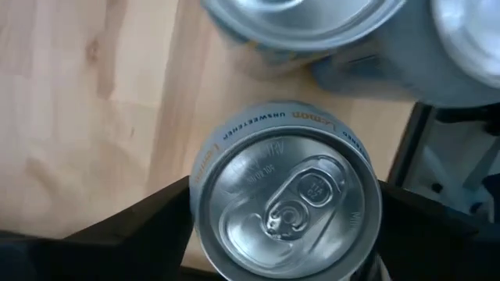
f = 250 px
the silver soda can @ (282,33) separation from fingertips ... 7 cm
